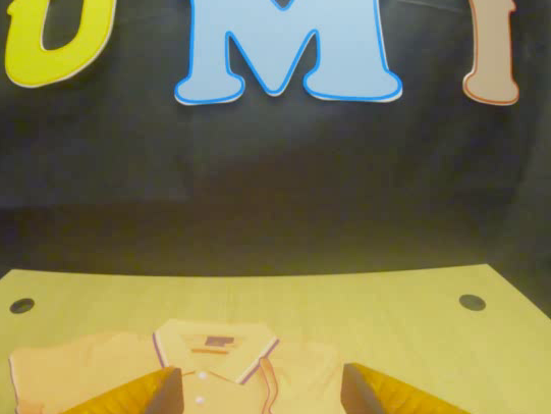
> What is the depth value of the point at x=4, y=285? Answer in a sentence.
Its depth is about 19.2 in.
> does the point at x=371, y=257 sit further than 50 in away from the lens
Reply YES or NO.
NO
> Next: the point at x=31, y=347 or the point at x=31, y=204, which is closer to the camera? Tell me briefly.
The point at x=31, y=347, I think.
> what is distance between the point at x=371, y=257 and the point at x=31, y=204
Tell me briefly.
26.6 in
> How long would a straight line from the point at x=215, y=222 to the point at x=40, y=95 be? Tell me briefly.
About 17.0 in.
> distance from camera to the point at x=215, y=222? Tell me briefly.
Looks like 21.5 in.
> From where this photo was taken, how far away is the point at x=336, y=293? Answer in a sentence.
It's roughly 21.3 in from the lens.
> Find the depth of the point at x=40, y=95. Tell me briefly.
About 17.6 in from the camera.
